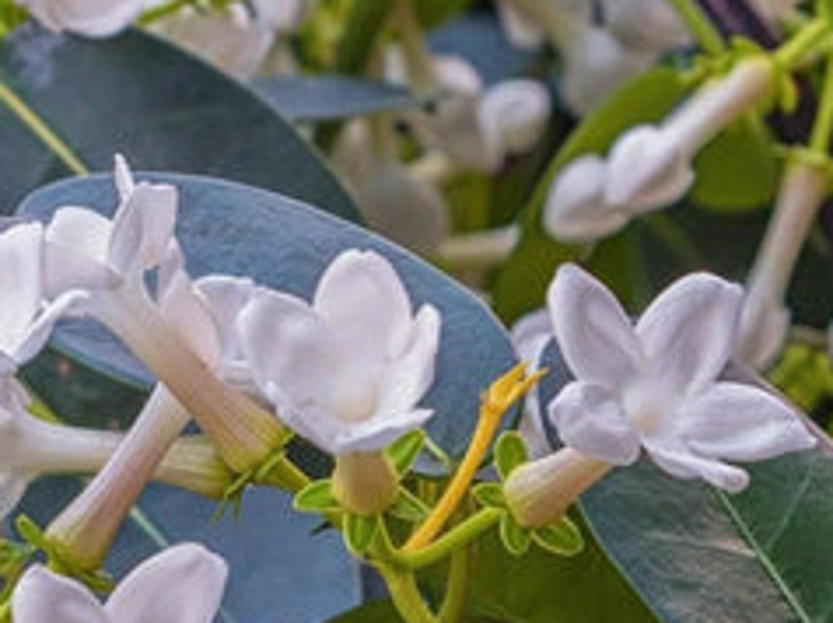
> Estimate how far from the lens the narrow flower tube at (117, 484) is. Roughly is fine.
542 mm
